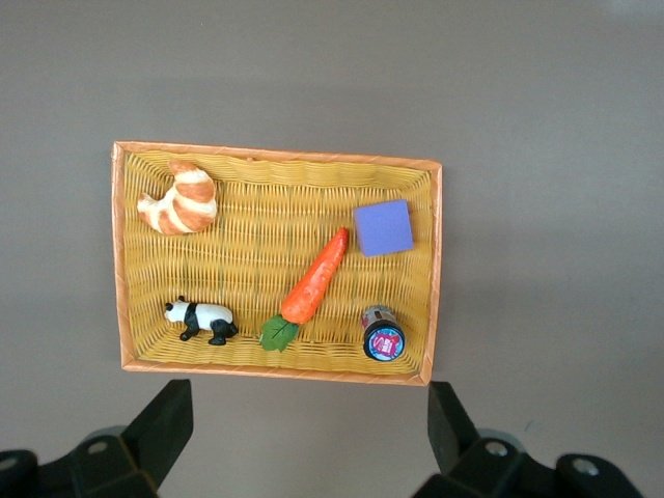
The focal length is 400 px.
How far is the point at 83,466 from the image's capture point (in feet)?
0.32

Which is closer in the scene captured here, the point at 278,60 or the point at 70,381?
the point at 278,60

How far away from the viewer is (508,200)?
0.55m

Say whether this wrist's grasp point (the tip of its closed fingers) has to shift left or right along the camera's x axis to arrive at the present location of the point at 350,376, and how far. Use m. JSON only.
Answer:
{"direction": "right", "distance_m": 0.029}

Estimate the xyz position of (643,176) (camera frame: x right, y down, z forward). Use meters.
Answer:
(0.428, -0.106, 0.553)

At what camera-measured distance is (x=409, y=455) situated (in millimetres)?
601

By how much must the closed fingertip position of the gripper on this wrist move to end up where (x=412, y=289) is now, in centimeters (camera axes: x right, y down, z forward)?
(11.3, -1.4, 37.1)

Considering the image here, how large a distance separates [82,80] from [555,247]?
26.71 inches

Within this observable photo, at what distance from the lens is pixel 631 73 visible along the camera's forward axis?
535 millimetres

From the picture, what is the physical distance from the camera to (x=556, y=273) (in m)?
0.57

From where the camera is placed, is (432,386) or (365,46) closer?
(432,386)

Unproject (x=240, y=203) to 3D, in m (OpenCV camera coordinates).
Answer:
(-0.128, -0.067, 0.541)

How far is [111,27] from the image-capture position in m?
0.51

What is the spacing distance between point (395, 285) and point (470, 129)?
0.769 feet

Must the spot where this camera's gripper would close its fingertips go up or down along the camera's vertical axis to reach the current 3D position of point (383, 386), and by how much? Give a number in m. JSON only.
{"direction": "down", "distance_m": 0.132}

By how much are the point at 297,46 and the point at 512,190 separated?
0.35m

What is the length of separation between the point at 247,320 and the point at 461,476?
49.7cm

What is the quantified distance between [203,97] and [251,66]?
7.4 cm

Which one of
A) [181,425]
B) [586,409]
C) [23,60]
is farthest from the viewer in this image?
[586,409]

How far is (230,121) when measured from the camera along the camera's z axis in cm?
53.2

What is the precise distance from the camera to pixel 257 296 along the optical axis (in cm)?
55.7

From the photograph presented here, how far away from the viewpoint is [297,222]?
21.49 inches

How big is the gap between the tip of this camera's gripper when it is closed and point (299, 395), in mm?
447

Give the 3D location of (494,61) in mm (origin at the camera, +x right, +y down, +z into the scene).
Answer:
(211, -254, 529)

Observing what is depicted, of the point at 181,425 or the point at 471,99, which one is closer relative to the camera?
the point at 181,425

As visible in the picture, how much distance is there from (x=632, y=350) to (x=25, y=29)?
93.9cm

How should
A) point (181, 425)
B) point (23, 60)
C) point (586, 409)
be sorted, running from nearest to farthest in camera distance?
point (181, 425), point (23, 60), point (586, 409)
